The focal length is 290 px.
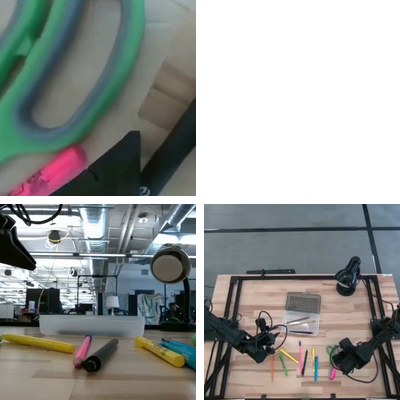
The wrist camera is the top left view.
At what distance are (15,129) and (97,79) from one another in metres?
0.03

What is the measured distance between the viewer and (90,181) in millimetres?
70

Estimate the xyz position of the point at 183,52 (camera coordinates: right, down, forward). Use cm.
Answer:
(2.9, -1.6, 9.6)

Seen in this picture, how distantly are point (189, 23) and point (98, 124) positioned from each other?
4.7cm

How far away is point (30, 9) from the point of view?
9.5cm

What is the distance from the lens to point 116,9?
9.7 centimetres

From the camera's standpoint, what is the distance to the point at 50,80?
10.4 centimetres

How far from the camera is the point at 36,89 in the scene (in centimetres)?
10.2

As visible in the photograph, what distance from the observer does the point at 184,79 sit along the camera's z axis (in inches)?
3.83

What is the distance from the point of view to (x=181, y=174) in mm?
102

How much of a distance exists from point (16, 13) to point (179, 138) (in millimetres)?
65

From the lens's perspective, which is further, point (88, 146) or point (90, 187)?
point (88, 146)

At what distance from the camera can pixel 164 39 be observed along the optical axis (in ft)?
0.32

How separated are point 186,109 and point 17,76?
5.8 cm

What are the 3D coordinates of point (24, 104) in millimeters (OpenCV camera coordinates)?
(-24, 2, 103)

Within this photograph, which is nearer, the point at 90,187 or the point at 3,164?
the point at 90,187

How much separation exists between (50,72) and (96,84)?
0.02 m

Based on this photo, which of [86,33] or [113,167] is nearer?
[113,167]

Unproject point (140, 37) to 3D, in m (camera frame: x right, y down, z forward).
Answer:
(0.014, -0.019, 0.094)

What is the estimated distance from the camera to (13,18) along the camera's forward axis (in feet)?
0.32

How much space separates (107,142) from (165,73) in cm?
3.2
